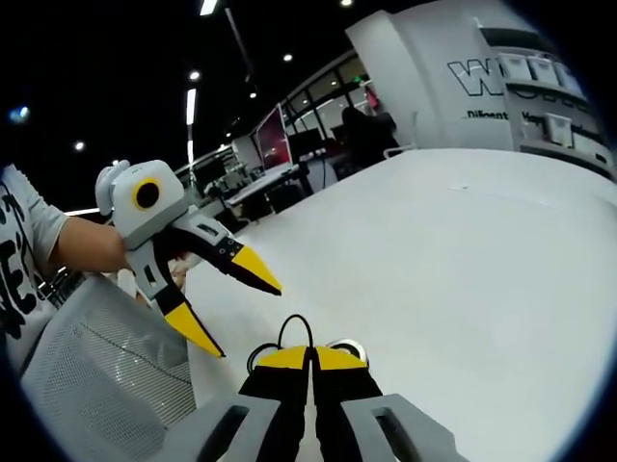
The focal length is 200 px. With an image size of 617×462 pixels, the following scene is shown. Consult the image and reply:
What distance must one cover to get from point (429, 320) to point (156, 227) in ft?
0.858

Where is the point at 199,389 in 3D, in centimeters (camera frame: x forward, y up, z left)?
(15.9, -16.3, 12.5)

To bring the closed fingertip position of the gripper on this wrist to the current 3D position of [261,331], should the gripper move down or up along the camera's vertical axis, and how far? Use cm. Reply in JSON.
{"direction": "down", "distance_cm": 4.1}

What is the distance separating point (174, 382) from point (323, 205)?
50.8 cm

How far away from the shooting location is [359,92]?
98.17 inches

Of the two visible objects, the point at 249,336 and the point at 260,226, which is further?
the point at 260,226

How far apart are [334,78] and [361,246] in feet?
12.233

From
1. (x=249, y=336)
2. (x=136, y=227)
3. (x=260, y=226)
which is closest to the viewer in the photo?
(x=136, y=227)

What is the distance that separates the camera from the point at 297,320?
217 mm

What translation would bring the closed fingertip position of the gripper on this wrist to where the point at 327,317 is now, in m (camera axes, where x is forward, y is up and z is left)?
(0.081, -0.016, -0.013)

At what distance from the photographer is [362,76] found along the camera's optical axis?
2250mm

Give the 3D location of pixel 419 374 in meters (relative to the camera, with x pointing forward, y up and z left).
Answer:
(0.115, -0.100, -0.083)

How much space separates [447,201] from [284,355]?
0.384 meters

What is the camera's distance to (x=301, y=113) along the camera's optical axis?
11.942 feet

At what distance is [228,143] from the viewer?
401.0 centimetres

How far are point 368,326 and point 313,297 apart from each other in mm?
83

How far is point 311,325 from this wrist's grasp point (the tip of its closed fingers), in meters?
0.082

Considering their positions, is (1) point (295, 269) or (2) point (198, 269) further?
(2) point (198, 269)

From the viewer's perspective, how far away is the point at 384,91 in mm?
1792

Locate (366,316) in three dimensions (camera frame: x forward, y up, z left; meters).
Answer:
(0.189, -0.072, -0.055)

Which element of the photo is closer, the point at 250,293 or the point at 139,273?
the point at 139,273

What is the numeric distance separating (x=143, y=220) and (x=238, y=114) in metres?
4.433

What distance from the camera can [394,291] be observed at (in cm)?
20.2

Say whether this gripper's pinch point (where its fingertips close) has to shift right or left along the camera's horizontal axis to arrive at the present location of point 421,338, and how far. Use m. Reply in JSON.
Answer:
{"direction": "right", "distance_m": 0.090}

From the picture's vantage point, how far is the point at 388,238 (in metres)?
0.294

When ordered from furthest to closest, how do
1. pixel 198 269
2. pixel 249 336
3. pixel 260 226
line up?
1. pixel 260 226
2. pixel 198 269
3. pixel 249 336

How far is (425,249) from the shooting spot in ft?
0.779
